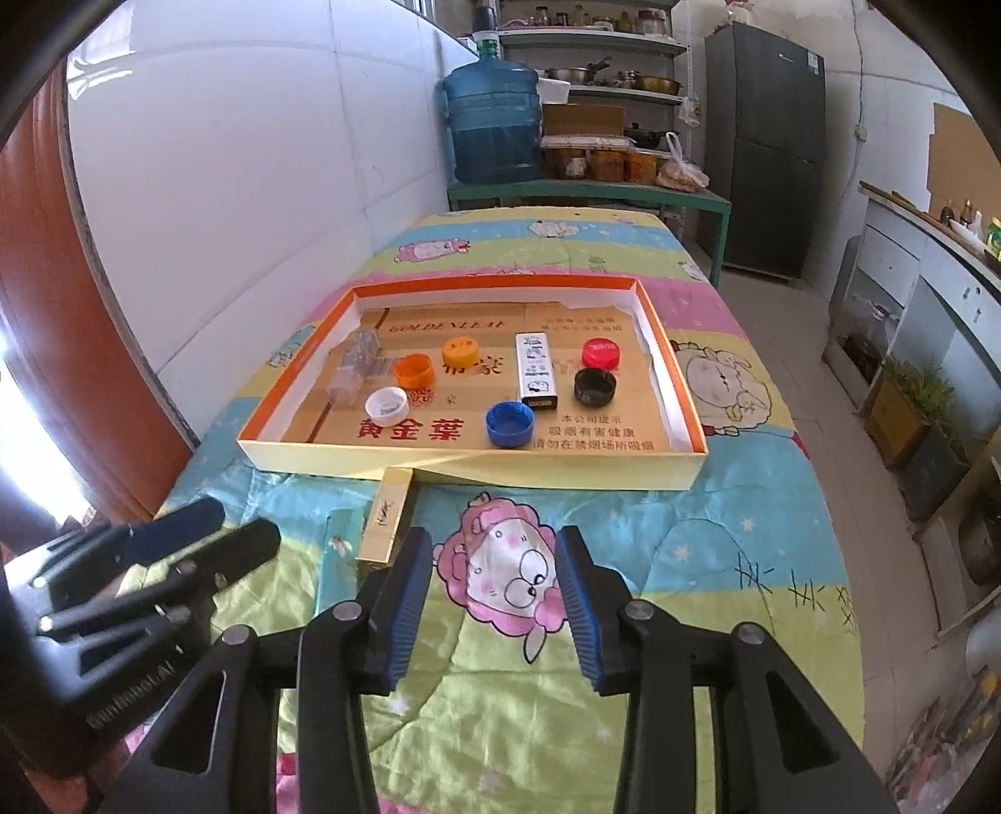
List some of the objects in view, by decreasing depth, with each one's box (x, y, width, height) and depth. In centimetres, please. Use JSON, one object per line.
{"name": "metal pot", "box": [623, 123, 43, 27], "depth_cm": 148.7}
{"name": "plastic food container", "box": [546, 148, 41, 32], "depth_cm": 87.8}
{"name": "plastic food container", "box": [589, 150, 37, 33], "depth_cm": 85.9}
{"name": "plastic food container", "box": [626, 150, 32, 35], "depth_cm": 84.2}
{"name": "white plastic bag", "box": [655, 132, 54, 60], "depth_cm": 80.2}
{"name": "plastic bottle cap", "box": [393, 354, 42, 37], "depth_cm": 29.6}
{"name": "plastic bottle cap", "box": [442, 336, 38, 33], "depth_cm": 29.4}
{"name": "plastic bottle cap", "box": [582, 337, 39, 34], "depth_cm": 28.2}
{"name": "clear plastic bottle", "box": [316, 328, 64, 82], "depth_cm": 27.2}
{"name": "small white box", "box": [516, 332, 41, 78], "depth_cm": 26.8}
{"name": "plastic bottle cap", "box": [365, 387, 44, 40], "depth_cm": 26.8}
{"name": "plastic bottle cap", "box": [574, 367, 42, 41], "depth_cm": 26.0}
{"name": "plastic bottle cap", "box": [485, 401, 49, 47], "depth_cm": 25.0}

